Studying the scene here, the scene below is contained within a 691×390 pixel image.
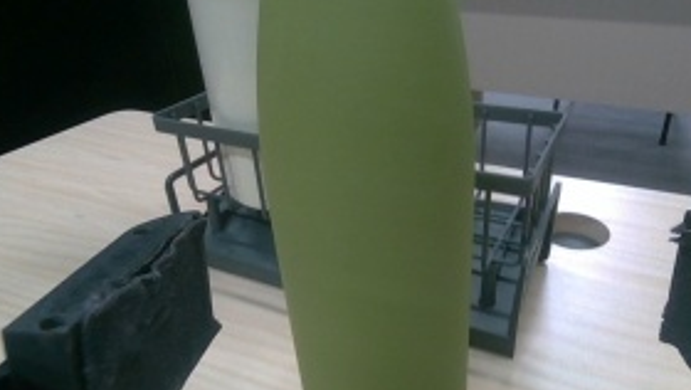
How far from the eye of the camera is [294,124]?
148mm

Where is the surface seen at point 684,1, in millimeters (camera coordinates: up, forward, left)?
(465, 1220, -813)

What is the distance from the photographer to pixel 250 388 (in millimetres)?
273

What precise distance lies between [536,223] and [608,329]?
7.8 cm

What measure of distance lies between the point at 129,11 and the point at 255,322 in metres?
1.49

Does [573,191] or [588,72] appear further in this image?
[588,72]

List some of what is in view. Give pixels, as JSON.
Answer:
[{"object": "rack", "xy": [507, 260]}]

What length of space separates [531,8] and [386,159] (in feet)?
4.74

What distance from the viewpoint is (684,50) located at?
127.1cm

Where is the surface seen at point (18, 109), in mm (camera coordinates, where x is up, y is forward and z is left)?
(198, 1300, 754)

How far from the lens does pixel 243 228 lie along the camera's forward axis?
36.9cm

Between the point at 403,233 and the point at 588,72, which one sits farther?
the point at 588,72

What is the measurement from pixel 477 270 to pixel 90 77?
4.673 ft

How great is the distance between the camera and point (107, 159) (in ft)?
1.78

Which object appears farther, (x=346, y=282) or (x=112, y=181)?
(x=112, y=181)

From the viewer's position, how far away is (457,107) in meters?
0.15

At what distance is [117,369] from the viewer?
0.07 m

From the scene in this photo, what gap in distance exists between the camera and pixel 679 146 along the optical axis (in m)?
1.87
